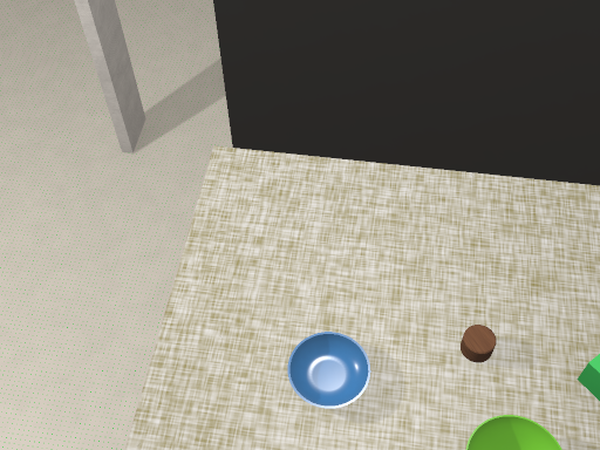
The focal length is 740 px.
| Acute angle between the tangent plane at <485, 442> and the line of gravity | 48° |
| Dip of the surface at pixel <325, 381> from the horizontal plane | 0° |
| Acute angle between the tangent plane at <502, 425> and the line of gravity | 42° |
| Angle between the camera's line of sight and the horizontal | 54° |
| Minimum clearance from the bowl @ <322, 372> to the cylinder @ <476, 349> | 12.7 cm |
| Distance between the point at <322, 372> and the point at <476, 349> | 20.0 cm |
